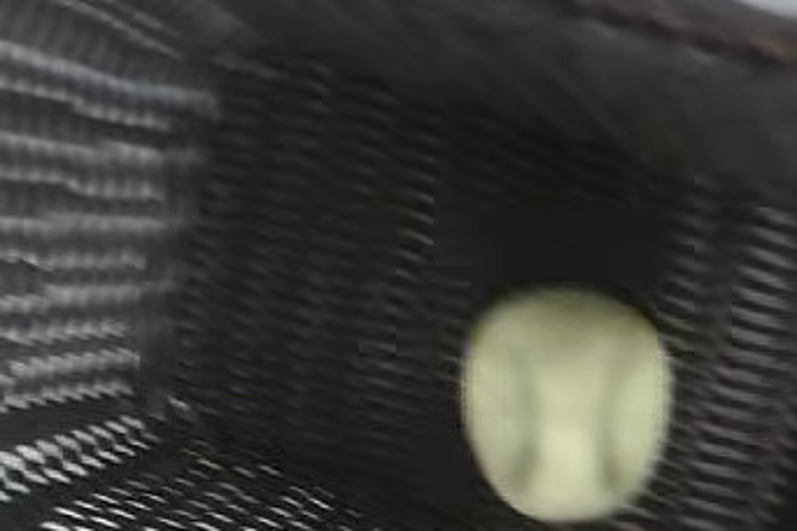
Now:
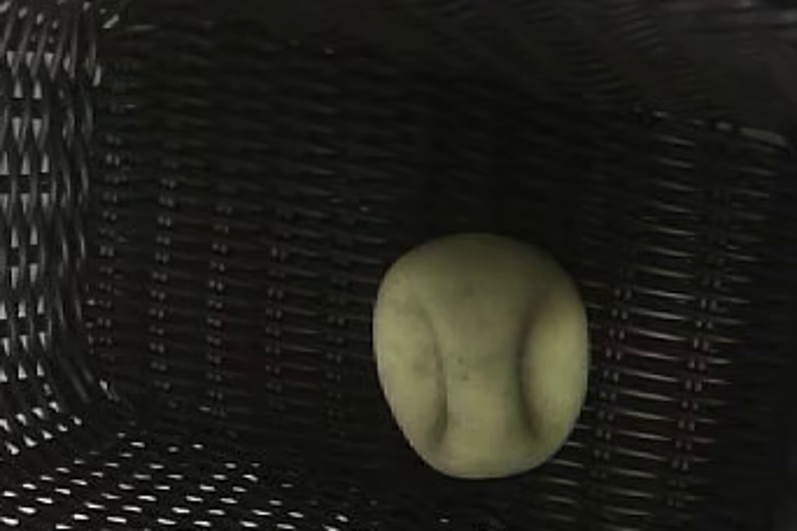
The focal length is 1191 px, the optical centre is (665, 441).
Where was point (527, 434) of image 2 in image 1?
[607, 483]
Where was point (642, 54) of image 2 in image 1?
[769, 135]
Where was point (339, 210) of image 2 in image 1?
[435, 254]
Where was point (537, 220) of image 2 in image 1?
[629, 278]
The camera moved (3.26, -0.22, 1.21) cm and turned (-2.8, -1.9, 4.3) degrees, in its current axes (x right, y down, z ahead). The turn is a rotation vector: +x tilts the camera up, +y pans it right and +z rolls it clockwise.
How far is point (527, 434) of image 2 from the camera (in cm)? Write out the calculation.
Same point in image 1: (607, 483)
Lens distortion: small
Without the rotation = (607, 483) rotated by (2.8, 1.9, -4.3) degrees = (648, 428)
Disparity in x = 648 - 527 = 121 px
Pixels from centre = 648 - 665 = -17 px
Depth = (focal length * move right - pixels from centre * move ahead) / disparity = (1191 * 3.26 - (-17) * 1.21) / 121 = (3882.66 - (-20.57)) / 121 = 3903.23 / 121 = 32.3 cm
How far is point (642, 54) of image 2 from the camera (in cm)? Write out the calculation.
Same point in image 1: (769, 135)
Lens distortion: small
Without the rotation = (769, 135) rotated by (2.8, 1.9, -4.3) degrees = (785, 62)
Disparity in x = 785 - 642 = 143 px
Pixels from centre = 785 - 665 = 120 px
Depth = (focal length * move right - pixels from centre * move ahead) / disparity = (1191 * 3.26 - 120 * 1.21) / 143 = (3882.66 - 145.2) / 143 = 3737.46 / 143 = 26.1 cm
